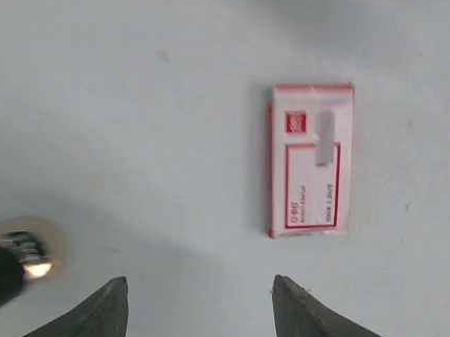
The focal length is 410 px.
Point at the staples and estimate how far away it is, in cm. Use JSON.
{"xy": [323, 140], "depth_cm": 20.0}
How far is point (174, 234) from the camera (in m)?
0.225
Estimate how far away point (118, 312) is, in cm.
12.0
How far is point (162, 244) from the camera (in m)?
0.226
